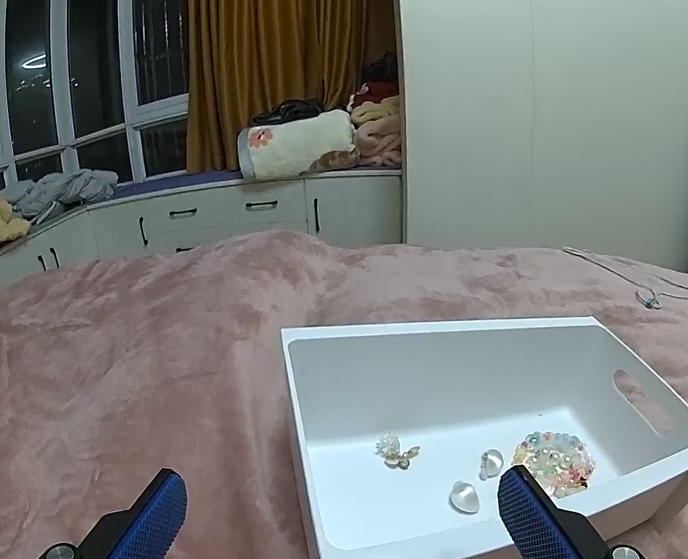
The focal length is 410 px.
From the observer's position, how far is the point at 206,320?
16.38 inches

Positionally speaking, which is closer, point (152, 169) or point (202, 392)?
point (202, 392)

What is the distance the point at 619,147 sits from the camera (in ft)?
3.69

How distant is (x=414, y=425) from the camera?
0.32m

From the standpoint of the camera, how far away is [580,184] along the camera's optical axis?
118.2 centimetres

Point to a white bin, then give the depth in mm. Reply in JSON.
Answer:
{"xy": [467, 540], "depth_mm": 132}

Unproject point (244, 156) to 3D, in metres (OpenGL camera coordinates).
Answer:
(-0.376, 0.485, -1.498)

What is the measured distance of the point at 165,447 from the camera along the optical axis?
26.3 centimetres

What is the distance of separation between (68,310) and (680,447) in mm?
835

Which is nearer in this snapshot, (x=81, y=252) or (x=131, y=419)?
(x=131, y=419)

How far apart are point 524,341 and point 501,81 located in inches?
41.62

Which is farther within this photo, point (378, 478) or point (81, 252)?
point (81, 252)

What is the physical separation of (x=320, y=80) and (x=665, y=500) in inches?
78.29

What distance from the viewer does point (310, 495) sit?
153 millimetres

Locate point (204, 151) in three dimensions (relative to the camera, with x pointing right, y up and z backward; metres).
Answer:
(-0.729, 0.706, -2.026)

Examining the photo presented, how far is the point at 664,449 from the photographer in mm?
231

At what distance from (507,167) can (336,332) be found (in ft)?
3.63

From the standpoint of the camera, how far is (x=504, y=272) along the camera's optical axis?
64.5cm
